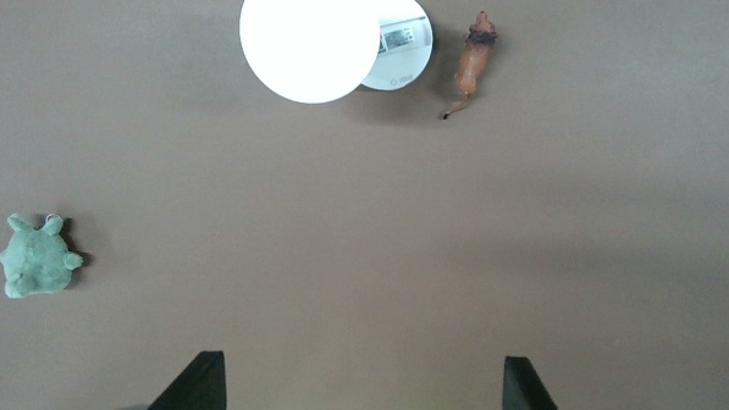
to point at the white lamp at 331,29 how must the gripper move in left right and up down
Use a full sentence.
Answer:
Aligning the claw with the white lamp at 331,29 in the gripper's own frame takes 0.043 meters left and 0.187 meters up.
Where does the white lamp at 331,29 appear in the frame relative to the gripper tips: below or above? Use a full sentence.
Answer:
The white lamp at 331,29 appears above the gripper tips in the frame.
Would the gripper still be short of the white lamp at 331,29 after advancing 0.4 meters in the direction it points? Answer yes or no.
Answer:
No.
